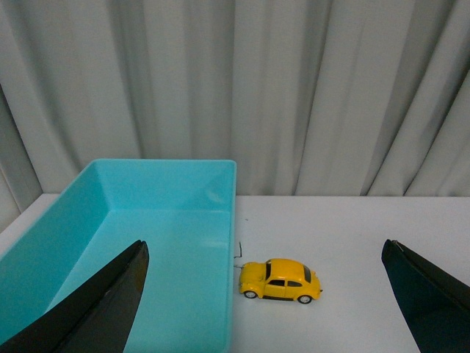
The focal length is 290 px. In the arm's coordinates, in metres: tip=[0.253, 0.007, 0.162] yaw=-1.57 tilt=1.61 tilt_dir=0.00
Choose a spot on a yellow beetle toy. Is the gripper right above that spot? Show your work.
Yellow beetle toy: at (279, 280)
Spot straight below the gripper: below the image
Gap right in the image ≈ 0.052 m
Gap up in the image ≈ 0.185 m
Image right, in the arm's axes = (cos(yaw), sin(yaw)) = (cos(-1.57), sin(-1.57)) = (0.001, -1.000)
Image up, in the arm's axes = (-sin(yaw), cos(yaw)) = (1.000, 0.001)
Move = gap right · image right + gap up · image up = 0.052 · (0.001, -1.000) + 0.185 · (1.000, 0.001) = (0.185, -0.052) m
New position = tip + move = (0.253, 0.007) + (0.185, -0.052) = (0.438, -0.045) m
Distance to move = √(0.185² + (-0.052)²) = 0.192 m
Lined up (within 0.02 m)? 0.192 ≥ 0.02, so no
